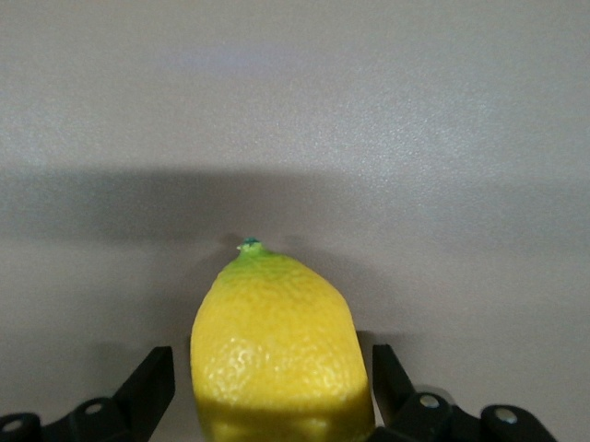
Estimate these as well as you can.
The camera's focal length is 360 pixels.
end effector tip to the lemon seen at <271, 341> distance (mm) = 67
